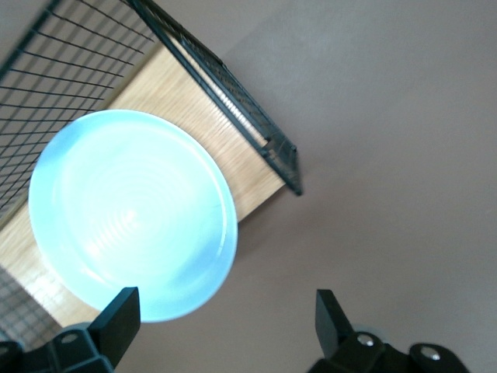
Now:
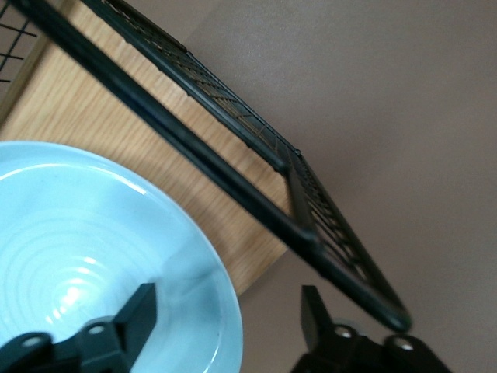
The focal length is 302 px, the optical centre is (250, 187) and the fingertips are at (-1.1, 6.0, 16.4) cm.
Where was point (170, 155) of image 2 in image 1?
[208, 129]
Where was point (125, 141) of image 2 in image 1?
[183, 118]
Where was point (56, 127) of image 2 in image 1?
[144, 105]
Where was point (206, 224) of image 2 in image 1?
[224, 174]
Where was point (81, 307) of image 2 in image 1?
[139, 217]
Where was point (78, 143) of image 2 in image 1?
[156, 116]
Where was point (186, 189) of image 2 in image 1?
[215, 151]
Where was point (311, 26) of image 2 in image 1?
[314, 56]
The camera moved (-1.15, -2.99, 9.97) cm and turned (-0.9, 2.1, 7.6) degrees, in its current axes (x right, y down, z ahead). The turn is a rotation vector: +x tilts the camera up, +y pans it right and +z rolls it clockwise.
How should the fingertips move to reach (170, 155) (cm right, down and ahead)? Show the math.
In image 1: (208, 129)
Lens distortion: small
Corrected for the turn = (208, 129) rotated by (0.9, -2.1, -7.6) degrees = (189, 131)
Shift in y = 131 - 155 = -24 px
Pixels from centre = 131 - 187 = -56 px
Depth = (focal length · move down - pixels from centre · move ahead) / shift = (302 · (-2.99) - (-56) · 9.97) / (-24) = (-902.98 - (-558.32)) / (-24) = -344.66 / (-24) = 14.4 cm
Right of the camera = (x - centre x) · depth / focal length = (170 - 250) · 14.4 / 302 = -3.8 cm
Down from the camera = (y - centre y) · depth / focal length = (155 - 187) · 14.4 / 302 = -1.5 cm
Offset = (right, down, depth) - fingertips = (-3.8, -1.5, 14.4) - (-1.1, 6.0, 16.4) = (-2.7, -7.5, -2.0) cm
Between the fingers? no
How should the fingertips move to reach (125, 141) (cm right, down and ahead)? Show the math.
In image 1: (183, 118)
Lens distortion: small
Corrected for the turn = (183, 118) rotated by (0.9, -2.1, -7.6) degrees = (162, 123)
Shift in x = 162 - 125 = 37 px
Pixels from centre = 162 - 250 = -88 px
Depth = (focal length · move right - pixels from centre · move ahead) / shift = (302 · (-1.15) - (-88) · 9.97) / 37 = (-347.3 - (-877.36)) / 37 = 530.06 / 37 = 14.3 cm
Right of the camera = (x - centre x) · depth / focal length = (125 - 250) · 14.3 / 302 = -5.9 cm
Down from the camera = (y - centre y) · depth / focal length = (141 - 187) · 14.3 / 302 = -2.2 cm
Offset = (right, down, depth) - fingertips = (-5.9, -2.2, 14.3) - (-1.1, 6.0, 16.4) = (-4.8, -8.2, -2.1) cm
Between the fingers? no
